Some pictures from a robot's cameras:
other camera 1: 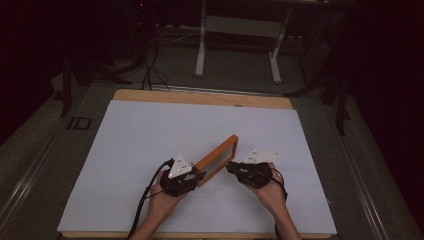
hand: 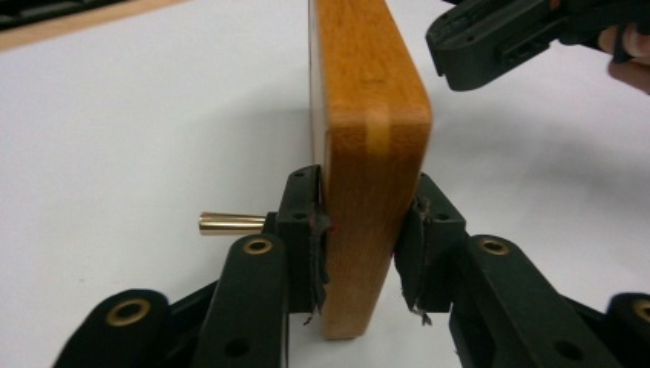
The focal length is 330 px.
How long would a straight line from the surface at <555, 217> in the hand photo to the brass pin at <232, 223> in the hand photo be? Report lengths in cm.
20.0
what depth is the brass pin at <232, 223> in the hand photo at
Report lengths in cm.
10.1
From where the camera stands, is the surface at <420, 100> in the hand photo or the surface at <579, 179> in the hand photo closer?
surface at <420, 100> in the hand photo
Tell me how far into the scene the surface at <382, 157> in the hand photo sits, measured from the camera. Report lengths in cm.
6.7
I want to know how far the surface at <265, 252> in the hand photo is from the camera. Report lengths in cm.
6.9
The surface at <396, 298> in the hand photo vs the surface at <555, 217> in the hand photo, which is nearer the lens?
surface at <396, 298> in the hand photo
